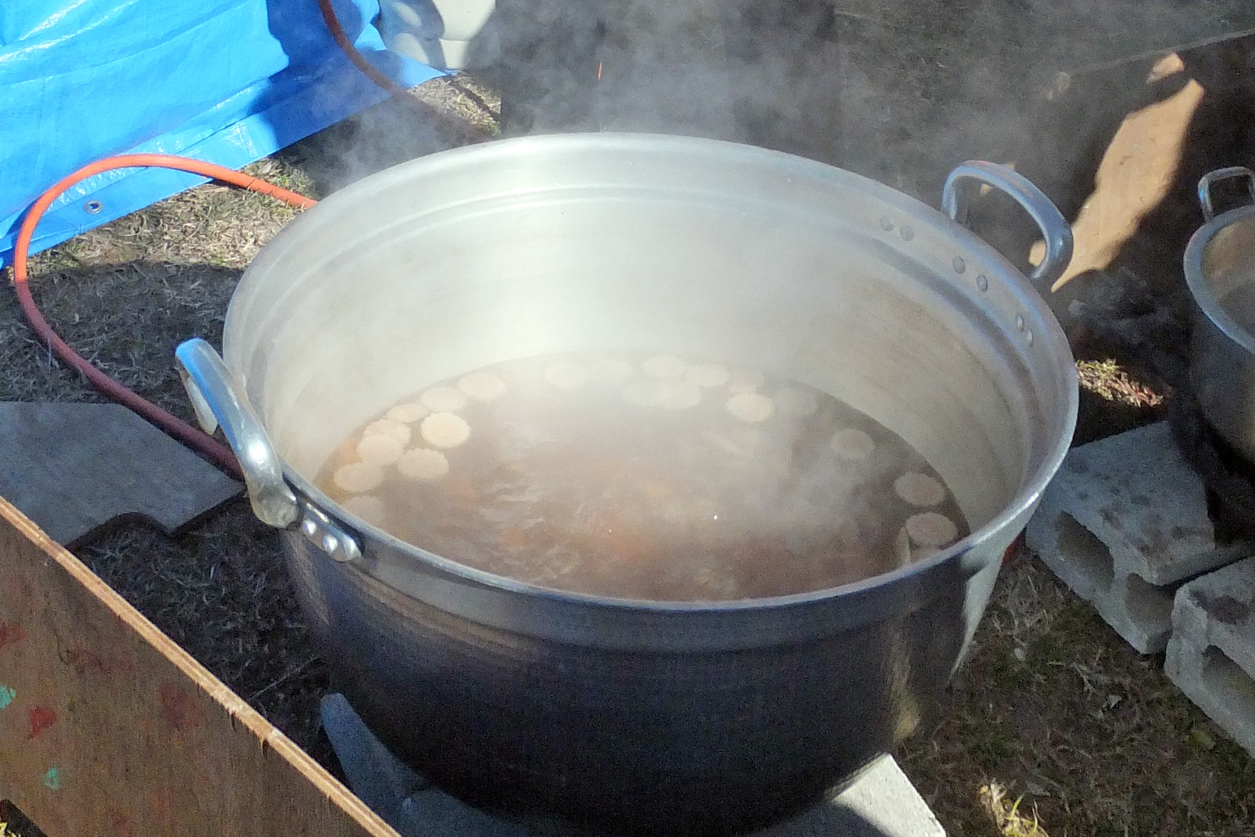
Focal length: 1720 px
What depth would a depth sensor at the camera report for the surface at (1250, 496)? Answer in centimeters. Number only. 136
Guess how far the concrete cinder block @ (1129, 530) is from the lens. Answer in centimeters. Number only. 143
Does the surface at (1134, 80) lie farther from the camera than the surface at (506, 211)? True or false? true
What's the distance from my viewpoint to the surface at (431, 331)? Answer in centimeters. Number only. 136
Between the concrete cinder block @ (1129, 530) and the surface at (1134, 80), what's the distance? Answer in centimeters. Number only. 46
